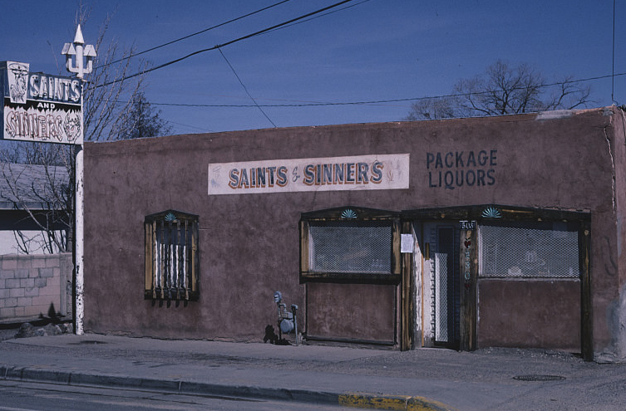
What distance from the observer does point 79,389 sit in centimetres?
1184

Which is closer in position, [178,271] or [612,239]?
[612,239]

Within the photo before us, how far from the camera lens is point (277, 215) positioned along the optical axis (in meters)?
16.2

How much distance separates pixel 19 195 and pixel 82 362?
14.4m

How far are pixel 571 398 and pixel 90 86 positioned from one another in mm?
21148

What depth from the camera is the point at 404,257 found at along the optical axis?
48.4ft

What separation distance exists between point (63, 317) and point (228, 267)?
23.3 ft

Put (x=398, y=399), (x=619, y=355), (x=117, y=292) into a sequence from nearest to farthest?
(x=398, y=399) < (x=619, y=355) < (x=117, y=292)

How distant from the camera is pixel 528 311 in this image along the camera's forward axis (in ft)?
44.8

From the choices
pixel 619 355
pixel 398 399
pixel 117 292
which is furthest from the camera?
pixel 117 292

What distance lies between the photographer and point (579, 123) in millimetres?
13259

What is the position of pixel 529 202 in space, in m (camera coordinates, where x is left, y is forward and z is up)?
(-3.43, 13.67, 0.05)

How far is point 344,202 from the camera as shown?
1542 cm

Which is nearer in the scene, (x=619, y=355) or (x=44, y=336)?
(x=619, y=355)

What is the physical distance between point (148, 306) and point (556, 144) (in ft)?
28.9

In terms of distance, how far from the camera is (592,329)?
13.1m

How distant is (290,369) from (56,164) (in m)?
25.6

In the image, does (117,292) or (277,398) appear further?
(117,292)

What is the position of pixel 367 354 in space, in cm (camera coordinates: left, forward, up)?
(-92, 1454, -249)

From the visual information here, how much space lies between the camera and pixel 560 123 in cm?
1342

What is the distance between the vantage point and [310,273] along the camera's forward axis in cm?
1566

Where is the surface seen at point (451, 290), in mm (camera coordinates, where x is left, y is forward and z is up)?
(-2363, 14728, -1443)

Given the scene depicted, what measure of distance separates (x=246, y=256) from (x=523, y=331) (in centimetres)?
546
